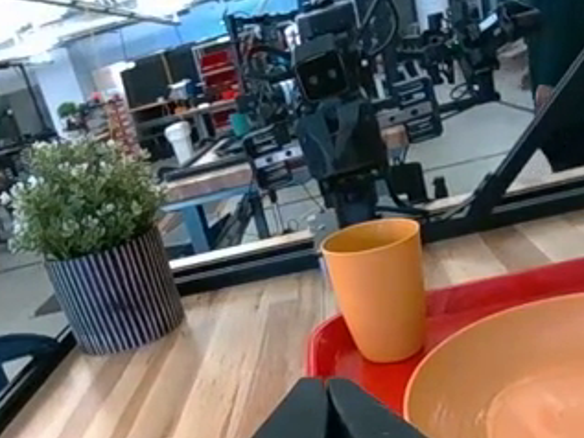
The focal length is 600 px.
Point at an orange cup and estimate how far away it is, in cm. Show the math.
Pixel: (378, 297)
Edge pixels: (369, 224), (381, 361)
Size in pixels = √((381 - 369)² + (361 - 224)²) = 138 px
Real size ≈ 11.5 cm
Depth = focal length × real size / size in pixels = 600 × 11.5 / 138 = 50.0 cm
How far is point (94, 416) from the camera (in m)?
0.552
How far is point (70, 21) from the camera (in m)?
4.713
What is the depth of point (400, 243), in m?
0.443
